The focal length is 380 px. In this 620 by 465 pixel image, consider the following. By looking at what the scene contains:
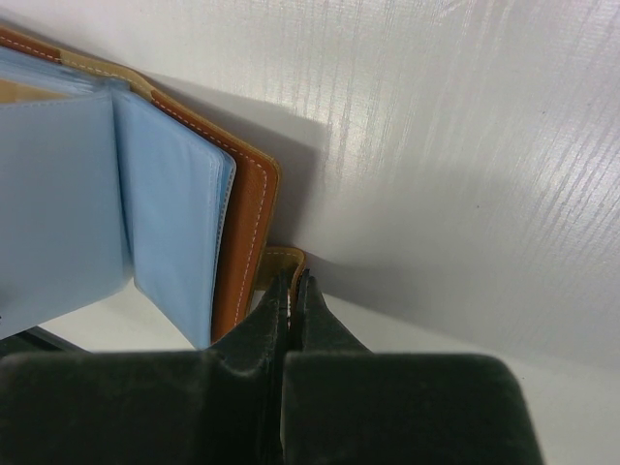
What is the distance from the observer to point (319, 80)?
112 mm

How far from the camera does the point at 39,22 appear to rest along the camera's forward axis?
14.1 centimetres

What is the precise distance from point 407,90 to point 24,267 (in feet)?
0.448

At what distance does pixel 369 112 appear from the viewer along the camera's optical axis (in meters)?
0.111

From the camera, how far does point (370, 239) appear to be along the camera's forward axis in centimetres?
13.2

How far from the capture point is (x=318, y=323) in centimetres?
9.5

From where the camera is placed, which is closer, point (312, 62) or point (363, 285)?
point (312, 62)

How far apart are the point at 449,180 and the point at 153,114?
0.308 feet

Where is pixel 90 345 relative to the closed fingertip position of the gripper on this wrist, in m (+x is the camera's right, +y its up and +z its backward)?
(-0.146, -0.056, -0.109)

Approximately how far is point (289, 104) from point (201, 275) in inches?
2.59

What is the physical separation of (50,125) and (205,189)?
5.1 cm

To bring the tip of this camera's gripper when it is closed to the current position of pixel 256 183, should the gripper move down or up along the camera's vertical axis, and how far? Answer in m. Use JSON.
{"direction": "up", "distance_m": 0.035}

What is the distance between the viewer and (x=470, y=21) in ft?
0.300

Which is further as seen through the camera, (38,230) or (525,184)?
(38,230)

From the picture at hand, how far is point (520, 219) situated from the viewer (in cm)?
10.9

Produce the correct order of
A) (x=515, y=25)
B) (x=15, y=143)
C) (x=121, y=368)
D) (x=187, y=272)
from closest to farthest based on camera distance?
(x=121, y=368) → (x=515, y=25) → (x=15, y=143) → (x=187, y=272)

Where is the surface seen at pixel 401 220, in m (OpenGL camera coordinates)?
(0.029, 0.005, -0.124)

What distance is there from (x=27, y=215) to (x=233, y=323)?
0.077 metres

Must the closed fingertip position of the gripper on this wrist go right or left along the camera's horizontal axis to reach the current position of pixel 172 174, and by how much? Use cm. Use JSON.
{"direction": "left", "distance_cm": 3.9}

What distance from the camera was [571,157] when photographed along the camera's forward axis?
97 millimetres

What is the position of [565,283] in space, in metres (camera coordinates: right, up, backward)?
(0.076, -0.015, -0.113)

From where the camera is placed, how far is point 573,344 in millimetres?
121

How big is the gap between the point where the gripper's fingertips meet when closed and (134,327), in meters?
0.129

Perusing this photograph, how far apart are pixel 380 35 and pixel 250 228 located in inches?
2.62

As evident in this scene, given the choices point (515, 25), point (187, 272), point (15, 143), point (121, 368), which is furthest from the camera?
point (187, 272)

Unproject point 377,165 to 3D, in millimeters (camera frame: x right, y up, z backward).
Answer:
(20, 21, -118)

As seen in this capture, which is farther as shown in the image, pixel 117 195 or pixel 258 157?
pixel 117 195
